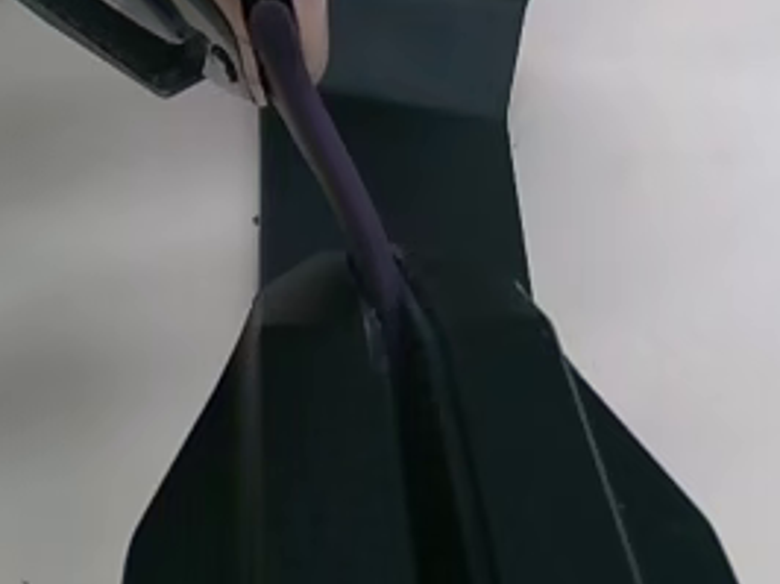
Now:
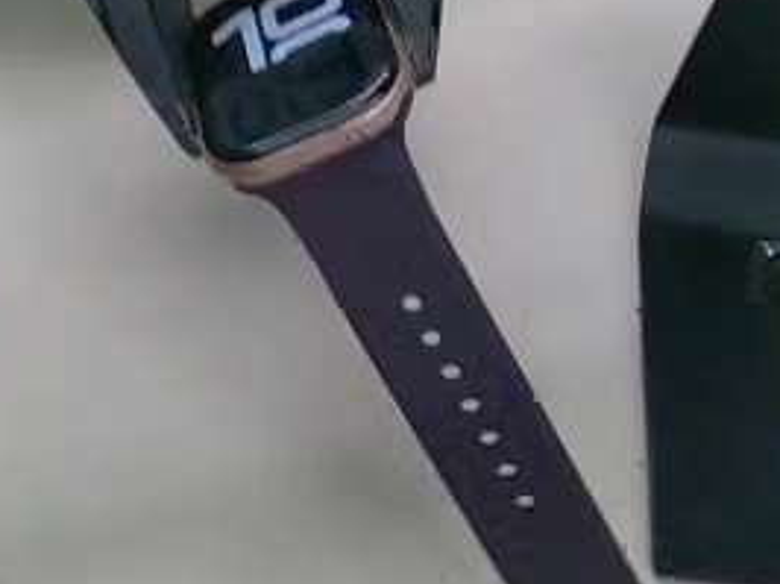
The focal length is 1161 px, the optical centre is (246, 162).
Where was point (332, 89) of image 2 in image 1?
moved
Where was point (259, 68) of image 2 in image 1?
moved
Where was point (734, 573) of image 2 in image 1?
hidden
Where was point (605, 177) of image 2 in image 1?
hidden
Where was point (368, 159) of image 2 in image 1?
moved
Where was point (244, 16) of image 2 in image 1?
moved
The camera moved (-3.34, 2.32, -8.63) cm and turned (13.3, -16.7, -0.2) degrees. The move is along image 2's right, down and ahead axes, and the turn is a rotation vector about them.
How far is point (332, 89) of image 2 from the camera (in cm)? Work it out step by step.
Same point in image 1: it moved, so can't triangulate
Depth by eye: about 17.7 cm
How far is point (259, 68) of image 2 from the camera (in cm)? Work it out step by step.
Same point in image 1: it moved, so can't triangulate
Depth by eye: about 18.5 cm
